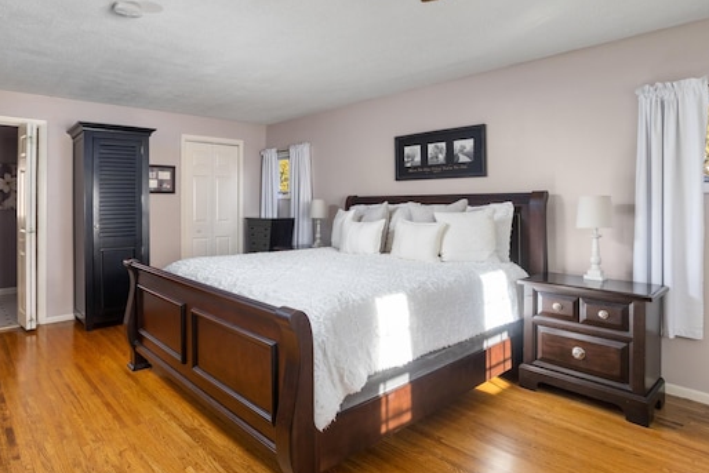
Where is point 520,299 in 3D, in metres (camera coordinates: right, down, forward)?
(1.19, 0.46, 3.30)

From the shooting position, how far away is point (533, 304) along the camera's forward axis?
315 cm

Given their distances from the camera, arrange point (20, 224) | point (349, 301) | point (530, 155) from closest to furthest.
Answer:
point (349, 301), point (530, 155), point (20, 224)

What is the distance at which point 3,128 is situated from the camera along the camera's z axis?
5.58 meters

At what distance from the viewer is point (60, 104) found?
4.47 m

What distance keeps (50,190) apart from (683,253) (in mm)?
5501

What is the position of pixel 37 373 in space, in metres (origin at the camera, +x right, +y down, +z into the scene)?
(-2.35, 1.02, 3.15)

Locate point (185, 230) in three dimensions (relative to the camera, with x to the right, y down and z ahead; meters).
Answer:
(-2.17, -0.07, 5.55)

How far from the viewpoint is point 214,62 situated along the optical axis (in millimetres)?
3477

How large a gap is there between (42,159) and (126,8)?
108 inches

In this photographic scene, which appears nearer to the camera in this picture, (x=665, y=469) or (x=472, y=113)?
(x=665, y=469)

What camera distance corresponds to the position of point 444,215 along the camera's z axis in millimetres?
3633

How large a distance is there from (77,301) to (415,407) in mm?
3948

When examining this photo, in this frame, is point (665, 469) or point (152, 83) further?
point (152, 83)

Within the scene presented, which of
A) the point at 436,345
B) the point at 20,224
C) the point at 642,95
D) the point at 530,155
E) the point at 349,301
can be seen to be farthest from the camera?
the point at 20,224

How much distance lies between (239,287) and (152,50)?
78.0 inches

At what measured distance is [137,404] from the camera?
2718mm

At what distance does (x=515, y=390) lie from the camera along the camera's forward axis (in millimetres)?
3136

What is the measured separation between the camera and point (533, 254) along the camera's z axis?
3.52 m

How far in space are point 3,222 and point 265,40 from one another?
17.9 ft

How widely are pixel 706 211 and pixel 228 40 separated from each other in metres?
3.31

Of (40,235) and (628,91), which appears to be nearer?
(628,91)

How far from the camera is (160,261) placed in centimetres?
538
